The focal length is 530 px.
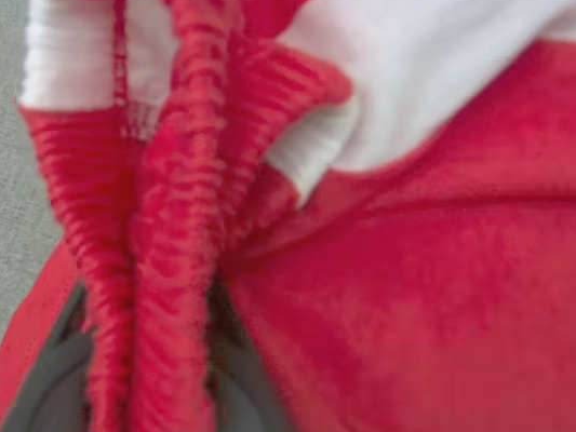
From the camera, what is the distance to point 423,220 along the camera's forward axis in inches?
4.98

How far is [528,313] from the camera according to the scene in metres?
0.119

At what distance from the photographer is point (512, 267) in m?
0.123

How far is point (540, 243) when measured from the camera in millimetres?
125

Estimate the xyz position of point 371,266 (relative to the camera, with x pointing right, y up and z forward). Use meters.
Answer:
(0.017, -0.011, 0.120)

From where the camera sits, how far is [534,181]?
12.5cm

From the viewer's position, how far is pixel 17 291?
6.60 inches

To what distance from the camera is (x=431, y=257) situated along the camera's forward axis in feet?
0.405

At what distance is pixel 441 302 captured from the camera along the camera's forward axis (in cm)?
11.9

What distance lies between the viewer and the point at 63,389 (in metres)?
0.067
